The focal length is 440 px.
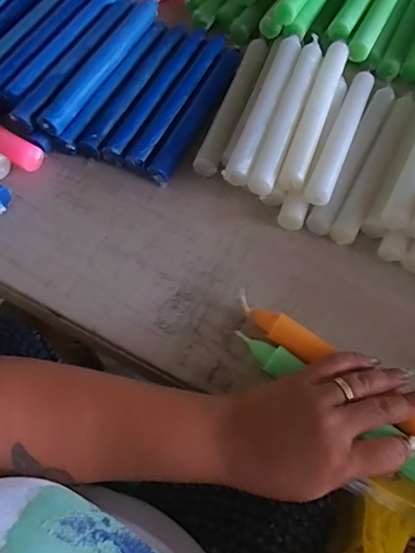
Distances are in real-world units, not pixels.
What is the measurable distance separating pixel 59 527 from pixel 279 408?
0.461 feet

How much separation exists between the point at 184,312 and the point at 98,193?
0.470 ft

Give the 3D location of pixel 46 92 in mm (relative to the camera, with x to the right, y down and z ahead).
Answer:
(-149, -171, 407)

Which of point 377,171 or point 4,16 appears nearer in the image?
point 377,171

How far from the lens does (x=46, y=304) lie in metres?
0.365

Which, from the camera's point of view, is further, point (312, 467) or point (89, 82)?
point (89, 82)

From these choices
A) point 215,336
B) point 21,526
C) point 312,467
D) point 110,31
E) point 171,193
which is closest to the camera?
point 21,526

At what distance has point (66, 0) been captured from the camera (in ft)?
1.559

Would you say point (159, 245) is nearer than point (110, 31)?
Yes

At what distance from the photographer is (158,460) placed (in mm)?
282

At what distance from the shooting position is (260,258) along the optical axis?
1.264 ft

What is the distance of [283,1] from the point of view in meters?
0.450

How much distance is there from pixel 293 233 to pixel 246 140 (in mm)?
93

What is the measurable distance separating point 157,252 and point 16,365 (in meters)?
0.147

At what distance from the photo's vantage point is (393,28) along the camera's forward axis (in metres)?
0.499

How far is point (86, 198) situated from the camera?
0.404 m

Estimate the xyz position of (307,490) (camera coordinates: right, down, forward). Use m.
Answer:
(0.059, 0.126, 0.259)

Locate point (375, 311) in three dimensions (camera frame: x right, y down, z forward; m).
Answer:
(0.142, 0.029, 0.372)

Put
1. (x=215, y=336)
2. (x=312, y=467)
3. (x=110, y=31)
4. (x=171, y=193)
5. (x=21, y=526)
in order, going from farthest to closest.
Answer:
1. (x=110, y=31)
2. (x=171, y=193)
3. (x=215, y=336)
4. (x=312, y=467)
5. (x=21, y=526)

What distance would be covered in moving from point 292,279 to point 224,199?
0.321 feet

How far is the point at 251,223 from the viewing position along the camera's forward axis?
39.7cm

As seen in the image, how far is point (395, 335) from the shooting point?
1.196 feet

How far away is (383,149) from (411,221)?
0.092 m
